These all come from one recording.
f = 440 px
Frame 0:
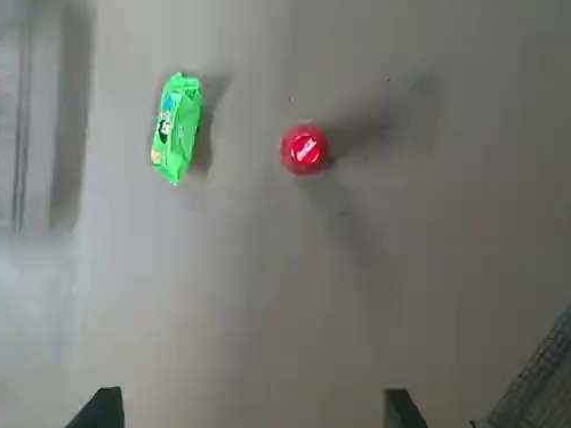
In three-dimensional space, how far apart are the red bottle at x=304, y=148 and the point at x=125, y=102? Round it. 12 in
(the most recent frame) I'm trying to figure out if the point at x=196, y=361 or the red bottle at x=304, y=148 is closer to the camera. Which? the red bottle at x=304, y=148
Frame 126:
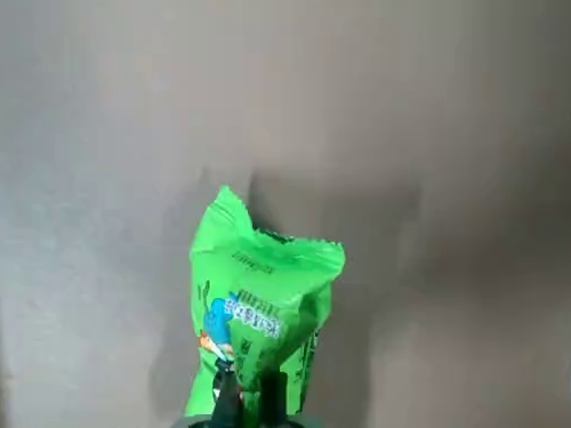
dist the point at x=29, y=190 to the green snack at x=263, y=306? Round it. 5 in
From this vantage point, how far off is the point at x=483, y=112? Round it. 6 in
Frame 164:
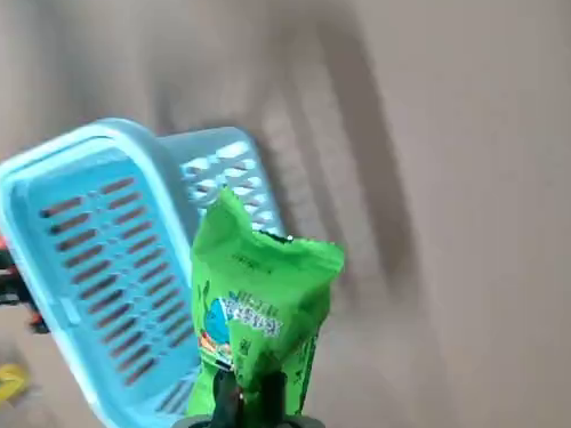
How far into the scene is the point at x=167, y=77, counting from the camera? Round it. 20 in
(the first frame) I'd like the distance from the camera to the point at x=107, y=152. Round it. 22 in
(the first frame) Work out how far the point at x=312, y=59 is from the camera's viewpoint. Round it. 22 in
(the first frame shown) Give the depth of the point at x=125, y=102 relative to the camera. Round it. 22 in
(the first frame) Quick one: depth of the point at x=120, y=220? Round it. 23 in
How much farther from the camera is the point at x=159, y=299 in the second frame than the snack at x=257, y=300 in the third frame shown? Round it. 2 in
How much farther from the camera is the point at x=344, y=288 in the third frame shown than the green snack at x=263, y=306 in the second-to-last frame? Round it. 14 in
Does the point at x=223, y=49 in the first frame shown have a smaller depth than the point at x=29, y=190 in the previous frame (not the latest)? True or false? false
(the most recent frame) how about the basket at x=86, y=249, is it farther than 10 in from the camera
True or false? true
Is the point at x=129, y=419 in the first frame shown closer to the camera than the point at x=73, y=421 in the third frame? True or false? true
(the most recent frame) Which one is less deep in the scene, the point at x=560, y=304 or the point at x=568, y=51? the point at x=568, y=51
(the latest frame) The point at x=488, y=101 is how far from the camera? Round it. 14 in
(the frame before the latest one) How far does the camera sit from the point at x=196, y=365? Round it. 7 in
